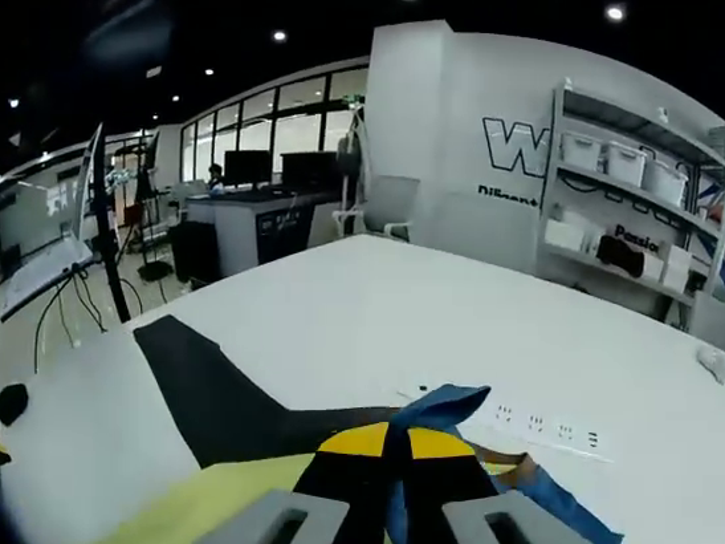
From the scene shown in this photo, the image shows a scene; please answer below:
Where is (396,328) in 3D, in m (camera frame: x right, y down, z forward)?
(0.053, 0.088, 0.428)

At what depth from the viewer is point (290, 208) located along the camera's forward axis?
212.1 cm

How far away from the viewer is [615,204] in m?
1.543

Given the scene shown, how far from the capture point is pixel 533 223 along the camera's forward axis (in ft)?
3.204

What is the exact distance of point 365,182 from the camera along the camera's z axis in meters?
2.315

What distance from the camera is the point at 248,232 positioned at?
1.942 metres

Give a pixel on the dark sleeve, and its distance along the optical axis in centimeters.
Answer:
[210, 390], 26.4 centimeters

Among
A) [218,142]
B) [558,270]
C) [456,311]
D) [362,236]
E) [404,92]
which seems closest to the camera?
[456,311]

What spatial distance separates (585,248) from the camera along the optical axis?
4.555 feet

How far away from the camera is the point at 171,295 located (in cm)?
207.7

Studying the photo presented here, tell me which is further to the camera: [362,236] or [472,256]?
[472,256]

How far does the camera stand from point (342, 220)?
2.335m

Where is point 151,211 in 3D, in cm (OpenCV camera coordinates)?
(-334.4, -103.8, 344.8)

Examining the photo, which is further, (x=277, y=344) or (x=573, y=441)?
(x=277, y=344)

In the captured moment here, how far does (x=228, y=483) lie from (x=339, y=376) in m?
0.184

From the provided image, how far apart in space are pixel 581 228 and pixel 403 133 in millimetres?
1557

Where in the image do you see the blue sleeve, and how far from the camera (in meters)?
(549, 495), 0.144 meters

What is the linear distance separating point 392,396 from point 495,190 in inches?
89.97

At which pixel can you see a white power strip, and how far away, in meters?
[541, 430], 0.227 meters

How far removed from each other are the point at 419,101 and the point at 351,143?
691 millimetres
